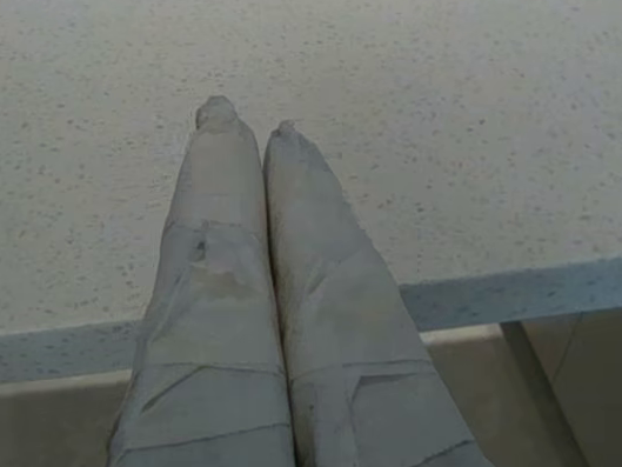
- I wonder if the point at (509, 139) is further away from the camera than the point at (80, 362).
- yep
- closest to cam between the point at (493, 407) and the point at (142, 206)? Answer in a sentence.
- In the depth comparison of the point at (493, 407) and the point at (142, 206), the closer one is the point at (142, 206).
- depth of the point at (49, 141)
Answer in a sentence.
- The z-distance from the camera to the point at (49, 141) is 39.4 cm.
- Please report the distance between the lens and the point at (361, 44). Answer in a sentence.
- The camera's distance to the point at (361, 44) comes out to 45.8 cm.
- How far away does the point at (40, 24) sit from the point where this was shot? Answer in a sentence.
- The camera's distance to the point at (40, 24) comes out to 47.4 cm.
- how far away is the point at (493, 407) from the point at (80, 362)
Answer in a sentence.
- From the point at (80, 362) to the point at (493, 407) it is 111.6 cm.
